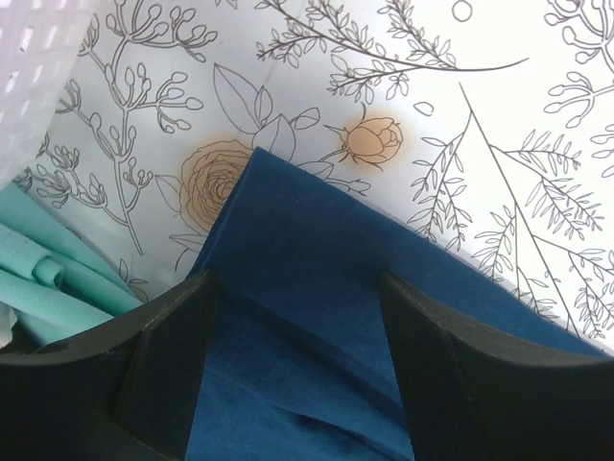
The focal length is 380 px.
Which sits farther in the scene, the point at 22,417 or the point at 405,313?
the point at 405,313

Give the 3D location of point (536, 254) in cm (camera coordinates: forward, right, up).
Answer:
(14.5, 9.2, -0.8)

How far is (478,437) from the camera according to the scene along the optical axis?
0.069 m

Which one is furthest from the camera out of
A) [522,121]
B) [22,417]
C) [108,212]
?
[108,212]

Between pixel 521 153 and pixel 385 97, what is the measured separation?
0.053 meters

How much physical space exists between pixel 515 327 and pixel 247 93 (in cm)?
14.1

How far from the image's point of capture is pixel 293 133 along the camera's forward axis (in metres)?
0.134

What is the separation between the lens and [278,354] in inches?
6.34

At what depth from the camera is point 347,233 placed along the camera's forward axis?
14.3 cm

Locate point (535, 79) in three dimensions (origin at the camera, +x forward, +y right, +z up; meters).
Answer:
(0.123, 0.078, 0.051)

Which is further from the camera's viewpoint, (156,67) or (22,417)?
(156,67)

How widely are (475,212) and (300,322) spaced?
81 mm

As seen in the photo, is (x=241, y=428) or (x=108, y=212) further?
(x=241, y=428)

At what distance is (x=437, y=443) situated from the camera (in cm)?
8.6

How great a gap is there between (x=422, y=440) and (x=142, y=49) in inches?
5.79

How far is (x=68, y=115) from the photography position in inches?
5.33

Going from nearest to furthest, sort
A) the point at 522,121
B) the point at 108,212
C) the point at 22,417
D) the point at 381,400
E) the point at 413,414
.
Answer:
the point at 22,417 < the point at 413,414 < the point at 522,121 < the point at 108,212 < the point at 381,400

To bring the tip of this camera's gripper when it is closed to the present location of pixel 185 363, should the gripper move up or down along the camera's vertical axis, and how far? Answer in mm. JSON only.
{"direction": "down", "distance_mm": 20}

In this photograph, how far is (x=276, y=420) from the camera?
177 millimetres

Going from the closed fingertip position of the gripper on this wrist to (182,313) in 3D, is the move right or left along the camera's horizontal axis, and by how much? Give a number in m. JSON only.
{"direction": "left", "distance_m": 0.032}

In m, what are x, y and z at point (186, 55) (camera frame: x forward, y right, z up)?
(0.126, -0.038, 0.060)

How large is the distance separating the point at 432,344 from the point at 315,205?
2.65 inches

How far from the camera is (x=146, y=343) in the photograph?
0.083 metres

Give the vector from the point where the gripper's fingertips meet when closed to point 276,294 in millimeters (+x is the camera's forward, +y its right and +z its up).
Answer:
(5, -8, -7)

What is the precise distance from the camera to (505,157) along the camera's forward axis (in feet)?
0.435

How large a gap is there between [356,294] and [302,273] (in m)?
0.024

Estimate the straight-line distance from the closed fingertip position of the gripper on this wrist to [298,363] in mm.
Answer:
40
